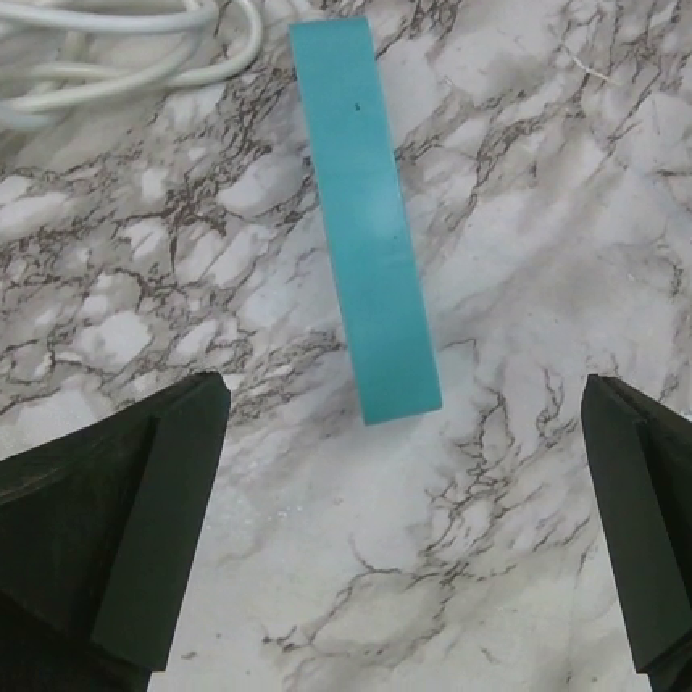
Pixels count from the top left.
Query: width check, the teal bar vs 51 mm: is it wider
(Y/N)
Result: N.
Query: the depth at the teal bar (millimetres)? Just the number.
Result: 240
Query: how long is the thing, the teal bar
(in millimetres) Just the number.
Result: 153
